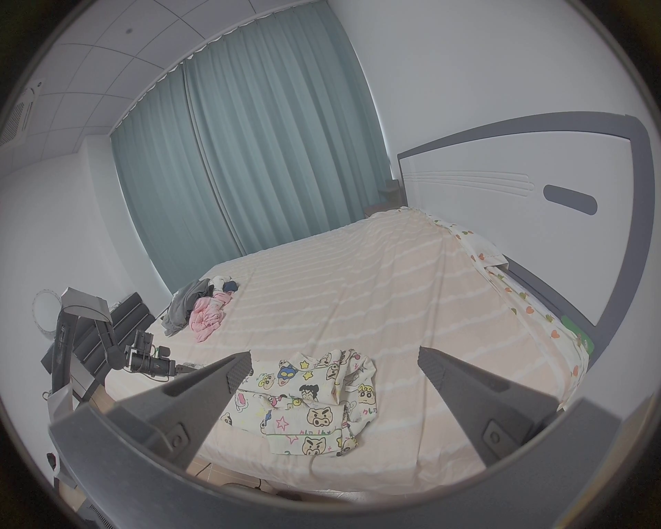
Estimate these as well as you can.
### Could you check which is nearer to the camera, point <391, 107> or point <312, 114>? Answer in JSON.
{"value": "point <391, 107>"}

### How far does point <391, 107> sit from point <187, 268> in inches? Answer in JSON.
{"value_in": 109.9}

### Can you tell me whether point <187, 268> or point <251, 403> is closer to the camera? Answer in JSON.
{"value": "point <251, 403>"}

